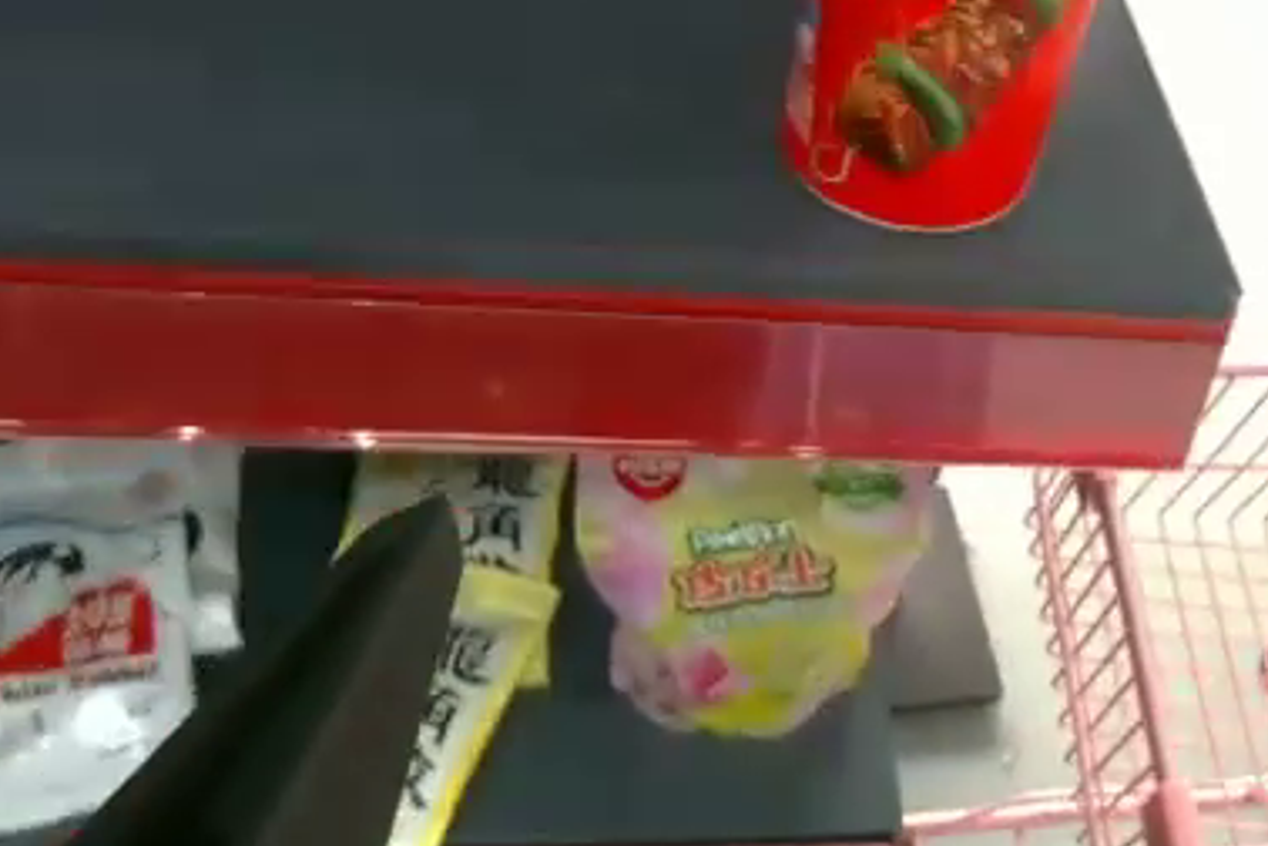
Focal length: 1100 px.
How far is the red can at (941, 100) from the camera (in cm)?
25.3
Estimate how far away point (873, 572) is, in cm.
57.5
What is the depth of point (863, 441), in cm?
28.1
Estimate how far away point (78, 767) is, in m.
0.566
